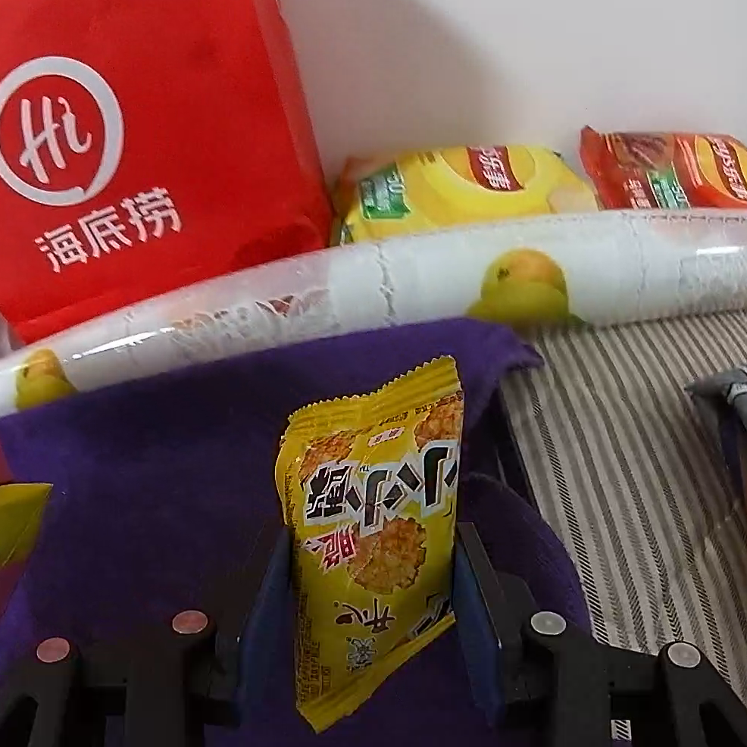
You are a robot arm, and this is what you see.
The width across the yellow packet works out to 1.5 in.
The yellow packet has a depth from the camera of 4.0 in.
